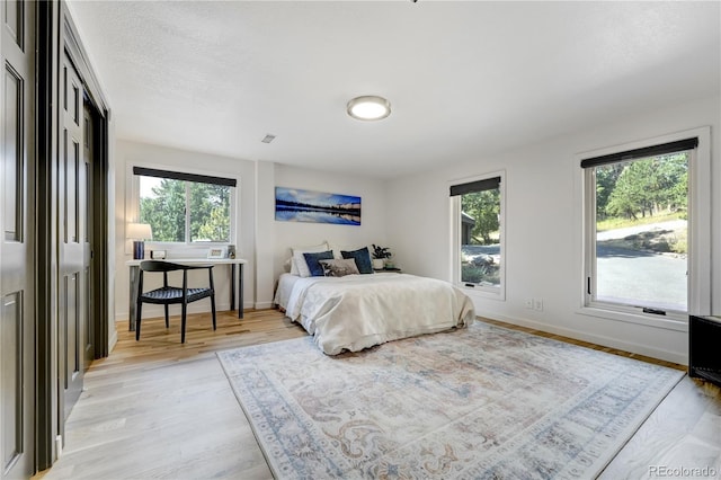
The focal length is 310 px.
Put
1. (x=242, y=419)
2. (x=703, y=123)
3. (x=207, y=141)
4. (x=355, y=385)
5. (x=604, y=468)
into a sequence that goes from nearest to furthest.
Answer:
(x=604, y=468)
(x=242, y=419)
(x=355, y=385)
(x=703, y=123)
(x=207, y=141)

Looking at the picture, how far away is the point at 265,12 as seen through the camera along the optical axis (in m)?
1.68

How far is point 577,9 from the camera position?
1.63 metres

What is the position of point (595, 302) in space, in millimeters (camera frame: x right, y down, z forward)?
(2492, 663, 3254)

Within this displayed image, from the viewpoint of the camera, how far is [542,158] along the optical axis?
364 cm

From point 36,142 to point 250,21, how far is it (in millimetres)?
1200

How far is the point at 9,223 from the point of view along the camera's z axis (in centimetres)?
113

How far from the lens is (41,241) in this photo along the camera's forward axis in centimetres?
129

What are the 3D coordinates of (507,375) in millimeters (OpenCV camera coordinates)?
(1103, 1018, 2301)

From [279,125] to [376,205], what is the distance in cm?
295

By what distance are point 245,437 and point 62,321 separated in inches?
43.5

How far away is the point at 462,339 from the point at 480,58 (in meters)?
2.53

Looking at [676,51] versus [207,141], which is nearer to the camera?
[676,51]

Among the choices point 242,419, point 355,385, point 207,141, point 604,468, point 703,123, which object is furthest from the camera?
point 207,141

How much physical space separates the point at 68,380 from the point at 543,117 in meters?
4.14

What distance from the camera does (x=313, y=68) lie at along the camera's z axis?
2182 mm

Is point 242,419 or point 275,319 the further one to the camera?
point 275,319

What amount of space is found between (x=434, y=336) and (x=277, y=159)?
3247 millimetres

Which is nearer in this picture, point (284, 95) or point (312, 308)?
point (284, 95)

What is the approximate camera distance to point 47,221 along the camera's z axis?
4.29 ft

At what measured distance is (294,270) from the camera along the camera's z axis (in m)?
4.46

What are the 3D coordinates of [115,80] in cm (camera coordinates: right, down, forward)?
(-189, -123, 236)

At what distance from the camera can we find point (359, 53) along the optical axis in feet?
6.58
